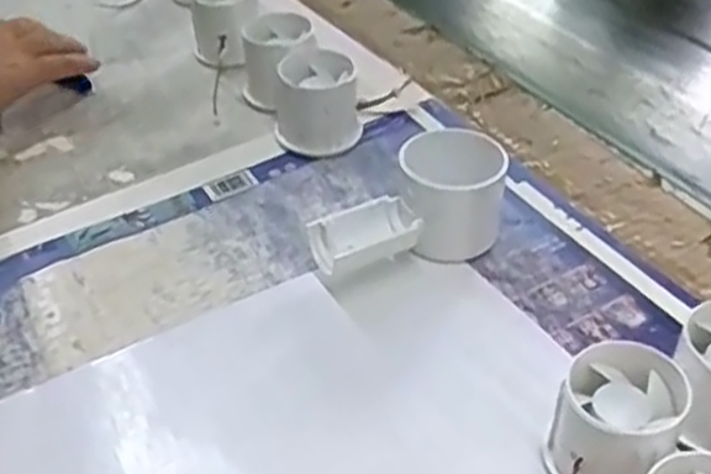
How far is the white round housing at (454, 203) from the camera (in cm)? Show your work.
Endpoints: (452, 127), (452, 263)
Real size: about 7.8 cm
Size in pixels = 263 - 127 = 136 px
Focal length: about 860 px
Distance from the camera = focal length * real size / size in pixels = 860 * 7.8 / 136 = 49.3 cm
